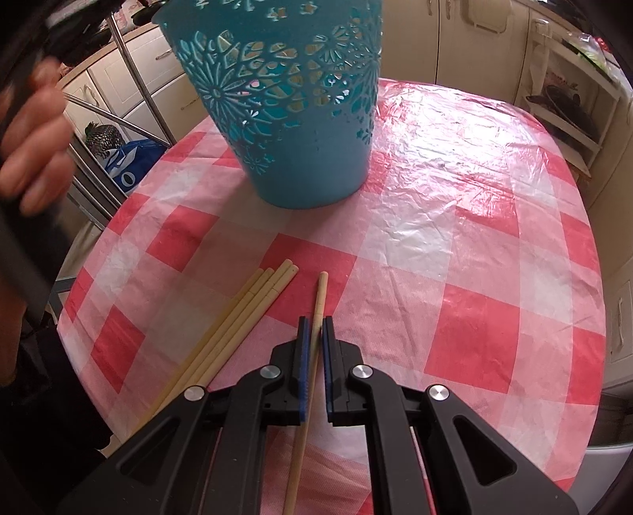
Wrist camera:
1. Find the depth of the surface at (325, 170). Use centimeters. Digits only.
14.3
2. Find the depth of the surface at (306, 283). Use centimeters. Digits only.
14.4
3. Find the depth of the surface at (409, 90). Use centimeters. Digits only.
25.2
4. Find the depth of the surface at (216, 375). Use centimeters. Digits only.
12.2
5. Find the depth of the surface at (258, 224). Use centimeters. Digits only.
17.1
6. Find the depth of the surface at (300, 96). Use centimeters. Digits only.
9.4
7. In this photo, does the surface at (175, 272) lie less than 8 centimeters from the point the shot was taken from?
no
8. How far is the surface at (306, 283) to the surface at (175, 272)? Use centimeters. Digits only.
10.2
